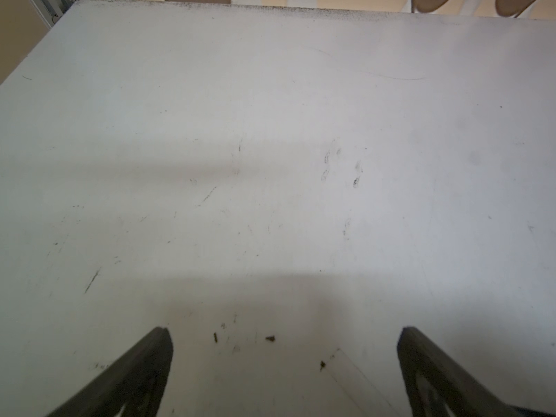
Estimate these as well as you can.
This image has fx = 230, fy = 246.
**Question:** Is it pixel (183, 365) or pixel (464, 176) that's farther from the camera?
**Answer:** pixel (464, 176)

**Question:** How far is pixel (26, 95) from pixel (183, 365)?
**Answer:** about 28 centimeters

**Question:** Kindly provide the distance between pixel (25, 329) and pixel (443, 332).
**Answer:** about 23 centimeters

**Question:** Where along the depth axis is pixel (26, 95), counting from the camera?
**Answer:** about 23 centimeters

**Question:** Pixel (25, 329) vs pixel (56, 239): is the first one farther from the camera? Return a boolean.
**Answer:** false

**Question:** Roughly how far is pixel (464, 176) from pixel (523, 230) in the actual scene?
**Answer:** about 5 centimeters

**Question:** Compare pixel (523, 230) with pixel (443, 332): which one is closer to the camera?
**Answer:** pixel (443, 332)

